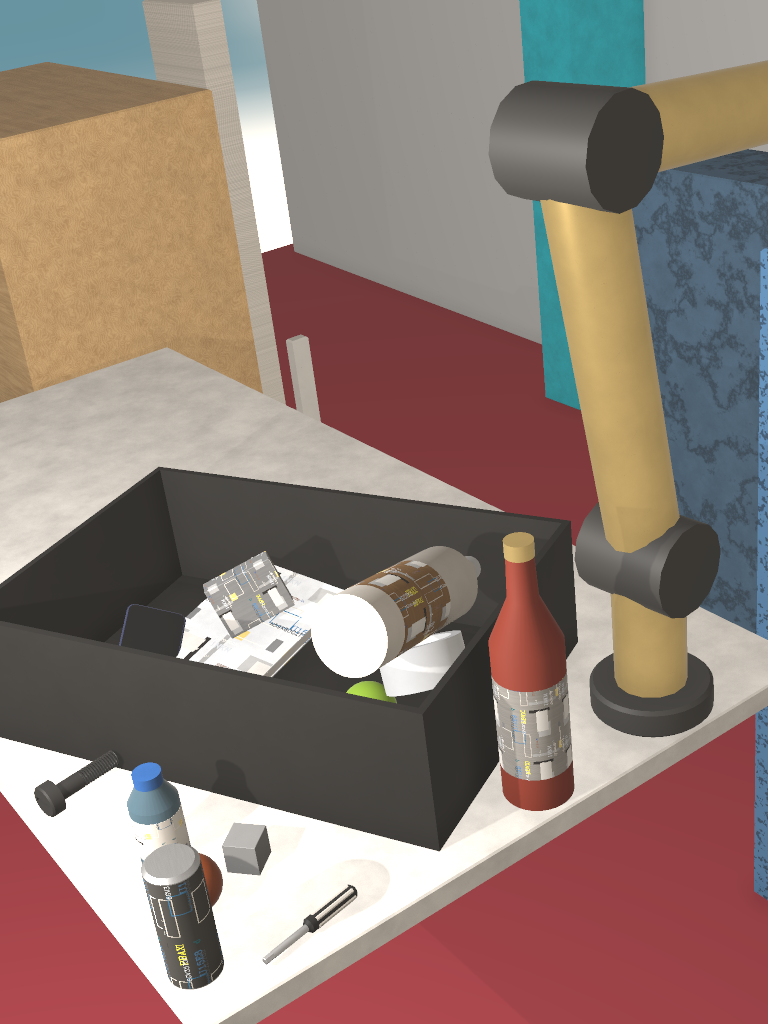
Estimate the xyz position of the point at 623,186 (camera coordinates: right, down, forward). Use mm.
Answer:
(208, -283, 1188)

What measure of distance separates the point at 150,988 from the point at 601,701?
1324mm

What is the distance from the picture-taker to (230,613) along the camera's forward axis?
1.675 meters

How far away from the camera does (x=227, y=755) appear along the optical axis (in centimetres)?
146.5

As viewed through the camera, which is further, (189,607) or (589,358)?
(189,607)

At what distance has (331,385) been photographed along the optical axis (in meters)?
4.940

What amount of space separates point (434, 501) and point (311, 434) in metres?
0.360

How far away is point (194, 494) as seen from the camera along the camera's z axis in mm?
1862

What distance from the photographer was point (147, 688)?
4.840 ft

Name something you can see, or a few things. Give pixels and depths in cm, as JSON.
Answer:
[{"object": "box", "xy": [248, 594], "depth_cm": 167.2}]

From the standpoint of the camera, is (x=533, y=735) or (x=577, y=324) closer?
(x=577, y=324)

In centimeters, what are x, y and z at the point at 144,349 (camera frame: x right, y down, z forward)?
(-51.4, -34.9, 293.5)

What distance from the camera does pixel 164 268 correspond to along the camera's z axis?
9.519ft

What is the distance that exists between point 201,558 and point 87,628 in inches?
8.21

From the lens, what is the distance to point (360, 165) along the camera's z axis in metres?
5.720

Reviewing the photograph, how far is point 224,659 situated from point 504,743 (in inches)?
16.59

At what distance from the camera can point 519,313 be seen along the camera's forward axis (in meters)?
5.112

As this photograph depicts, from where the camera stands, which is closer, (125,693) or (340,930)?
(340,930)
